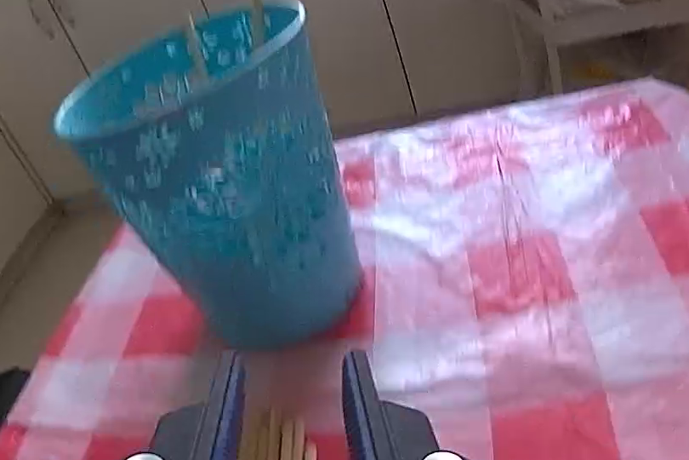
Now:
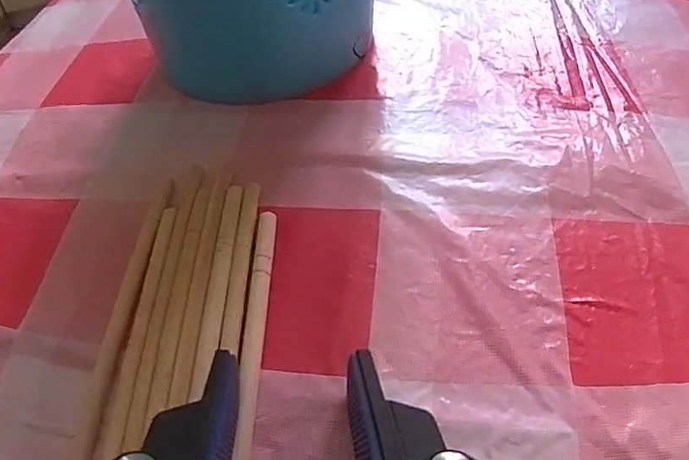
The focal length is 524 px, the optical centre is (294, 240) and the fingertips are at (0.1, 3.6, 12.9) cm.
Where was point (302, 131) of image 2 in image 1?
[316, 372]
